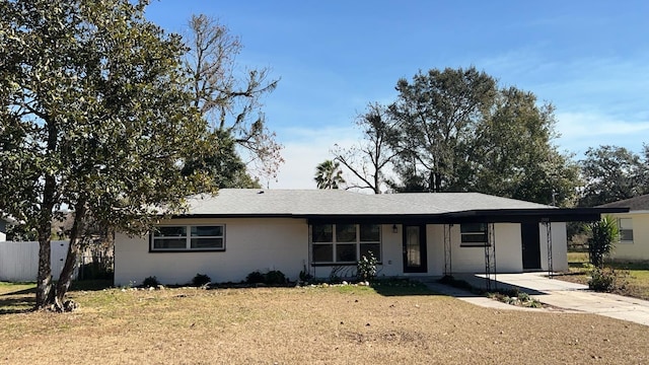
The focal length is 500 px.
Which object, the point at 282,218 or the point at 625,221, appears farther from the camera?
the point at 625,221

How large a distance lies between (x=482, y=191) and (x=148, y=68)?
27.4 m

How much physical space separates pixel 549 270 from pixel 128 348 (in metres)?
15.8

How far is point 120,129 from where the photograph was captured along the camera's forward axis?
33.9ft

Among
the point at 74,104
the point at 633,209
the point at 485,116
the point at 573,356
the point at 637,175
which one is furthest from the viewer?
the point at 637,175

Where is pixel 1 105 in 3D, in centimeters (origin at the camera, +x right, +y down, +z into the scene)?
(-632, -150, 986)

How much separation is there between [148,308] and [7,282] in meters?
11.3

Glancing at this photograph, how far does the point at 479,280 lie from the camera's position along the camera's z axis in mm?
16781

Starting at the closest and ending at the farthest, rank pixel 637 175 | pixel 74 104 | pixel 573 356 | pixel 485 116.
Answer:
1. pixel 573 356
2. pixel 74 104
3. pixel 485 116
4. pixel 637 175

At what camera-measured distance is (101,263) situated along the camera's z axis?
19.3m

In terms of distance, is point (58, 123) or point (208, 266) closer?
point (58, 123)

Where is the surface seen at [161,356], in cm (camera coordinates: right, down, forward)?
(-232, 248, 718)

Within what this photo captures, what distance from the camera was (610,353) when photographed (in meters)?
7.17

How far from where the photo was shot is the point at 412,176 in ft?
131

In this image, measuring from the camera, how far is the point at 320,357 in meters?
7.05

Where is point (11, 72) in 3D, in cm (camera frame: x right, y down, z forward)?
(-625, -220, 1006)

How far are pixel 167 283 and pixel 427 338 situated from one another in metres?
10.9

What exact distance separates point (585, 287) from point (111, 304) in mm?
13316

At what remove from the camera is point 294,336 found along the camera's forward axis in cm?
848

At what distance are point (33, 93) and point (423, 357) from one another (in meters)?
8.91

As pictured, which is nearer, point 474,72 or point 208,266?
point 208,266

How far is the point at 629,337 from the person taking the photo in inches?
322

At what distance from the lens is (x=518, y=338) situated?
26.9ft
